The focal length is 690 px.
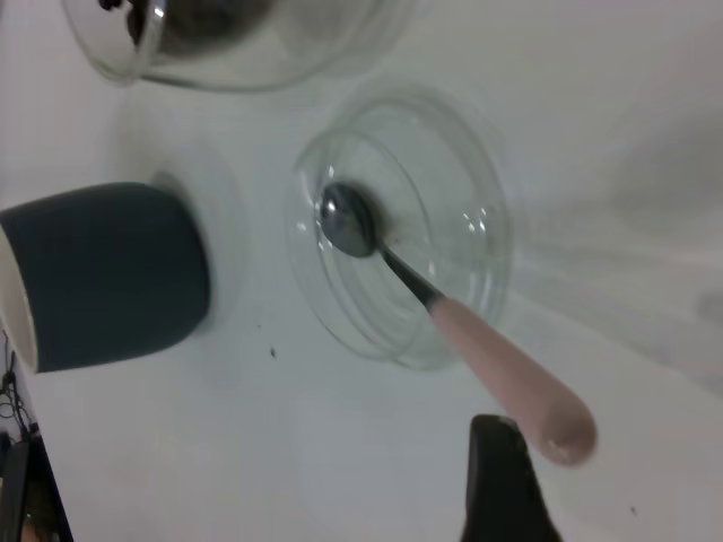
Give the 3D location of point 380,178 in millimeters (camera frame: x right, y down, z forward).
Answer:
(8, -34, 238)

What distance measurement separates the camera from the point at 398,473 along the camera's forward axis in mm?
271

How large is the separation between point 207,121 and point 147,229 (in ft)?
0.21

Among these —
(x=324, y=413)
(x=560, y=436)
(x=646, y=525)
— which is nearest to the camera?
(x=560, y=436)

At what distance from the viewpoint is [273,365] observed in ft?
1.09

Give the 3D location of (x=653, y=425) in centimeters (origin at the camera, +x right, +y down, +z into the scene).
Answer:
(7.6, 3.8, 17.6)

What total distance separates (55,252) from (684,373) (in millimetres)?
265

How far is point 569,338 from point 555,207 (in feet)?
0.12

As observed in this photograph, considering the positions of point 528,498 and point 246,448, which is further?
point 246,448

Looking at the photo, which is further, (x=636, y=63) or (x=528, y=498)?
(x=636, y=63)

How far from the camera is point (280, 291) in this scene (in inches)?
12.24

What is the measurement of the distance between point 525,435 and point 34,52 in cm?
51.5

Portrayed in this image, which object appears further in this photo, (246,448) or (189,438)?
(189,438)

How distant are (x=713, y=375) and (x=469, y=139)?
90 mm

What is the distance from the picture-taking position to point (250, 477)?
0.39 m

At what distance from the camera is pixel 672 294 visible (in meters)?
0.16

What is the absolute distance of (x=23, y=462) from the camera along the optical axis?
1283mm

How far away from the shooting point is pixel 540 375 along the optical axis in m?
0.15

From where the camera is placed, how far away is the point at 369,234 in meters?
0.24

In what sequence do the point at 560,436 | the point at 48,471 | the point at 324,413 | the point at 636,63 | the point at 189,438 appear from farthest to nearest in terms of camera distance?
the point at 48,471
the point at 189,438
the point at 324,413
the point at 636,63
the point at 560,436

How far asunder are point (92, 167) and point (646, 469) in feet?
1.35

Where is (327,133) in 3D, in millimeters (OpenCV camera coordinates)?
(-11, -54, 256)

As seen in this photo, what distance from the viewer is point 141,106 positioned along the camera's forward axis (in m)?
0.39
